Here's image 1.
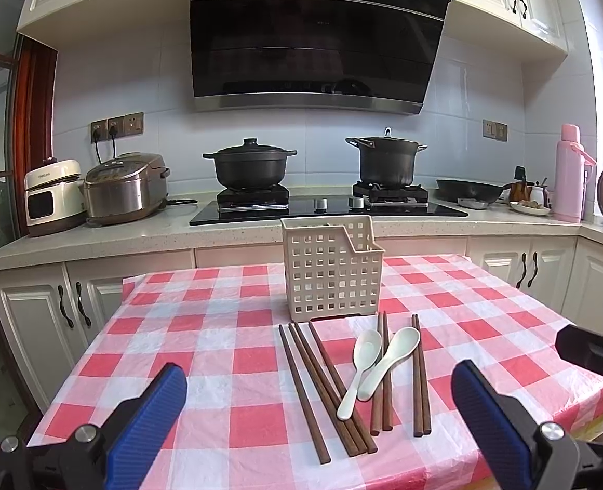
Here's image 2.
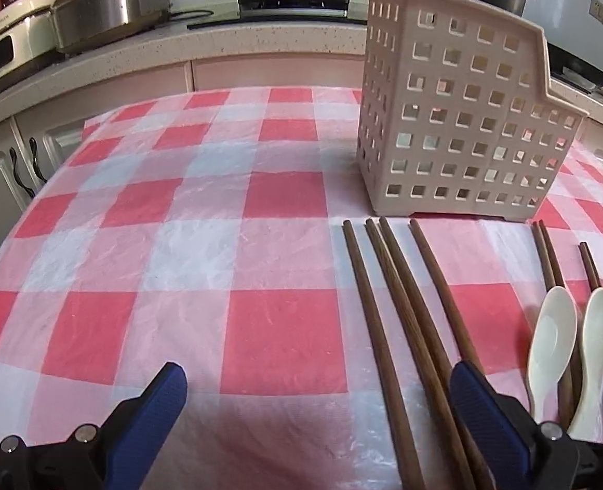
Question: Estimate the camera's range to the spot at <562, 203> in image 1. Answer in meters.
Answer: I'd say 0.95 meters.

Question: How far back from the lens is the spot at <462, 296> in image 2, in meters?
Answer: It's roughly 0.17 meters from the lens.

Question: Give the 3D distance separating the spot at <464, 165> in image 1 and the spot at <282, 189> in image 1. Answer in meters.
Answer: 0.99 meters

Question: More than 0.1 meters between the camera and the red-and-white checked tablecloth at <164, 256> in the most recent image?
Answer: yep

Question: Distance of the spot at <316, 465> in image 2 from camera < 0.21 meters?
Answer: yep

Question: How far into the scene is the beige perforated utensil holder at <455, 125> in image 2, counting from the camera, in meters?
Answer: 0.16 meters.

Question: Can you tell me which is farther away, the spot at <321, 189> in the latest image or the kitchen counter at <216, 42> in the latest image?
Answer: The kitchen counter at <216, 42> in the latest image lies farther out.

